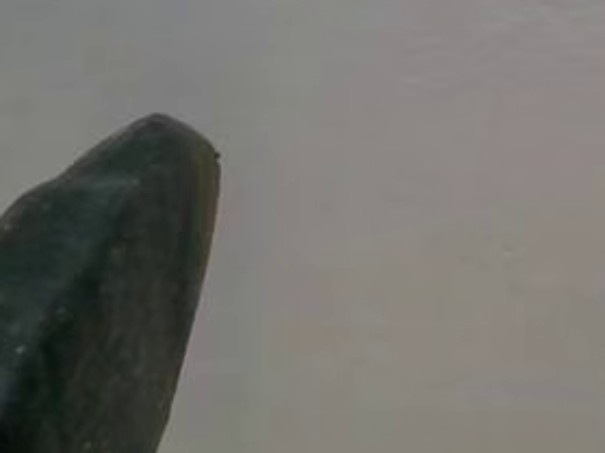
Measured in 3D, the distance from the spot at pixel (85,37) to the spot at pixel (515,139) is 0.28 meters.
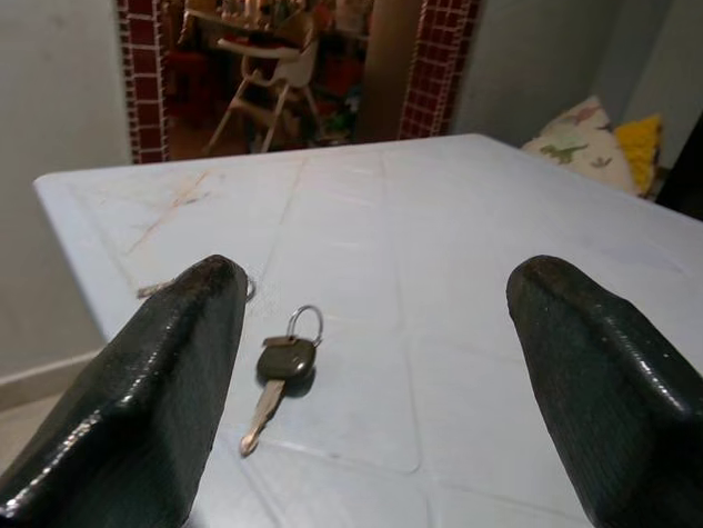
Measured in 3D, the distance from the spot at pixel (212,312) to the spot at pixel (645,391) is 0.07 meters.
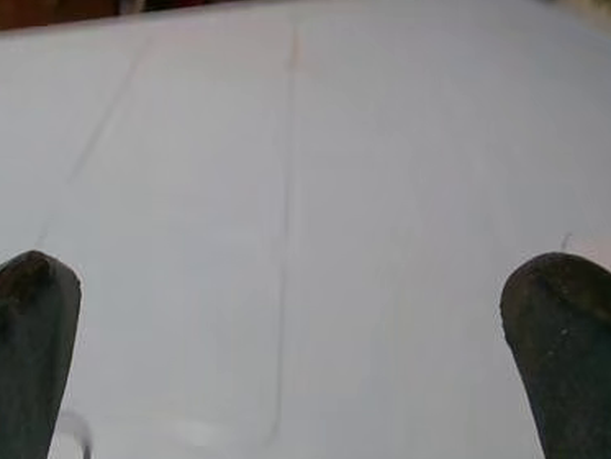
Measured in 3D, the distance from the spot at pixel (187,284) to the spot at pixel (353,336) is 0.08 meters.
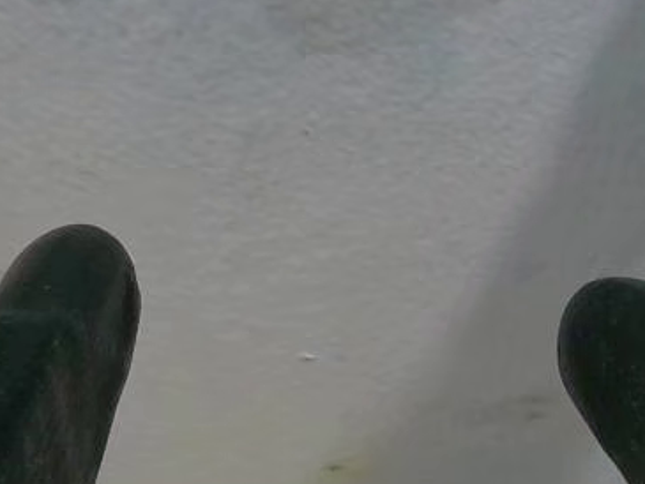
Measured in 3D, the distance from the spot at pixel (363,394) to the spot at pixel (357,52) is 0.12 meters.
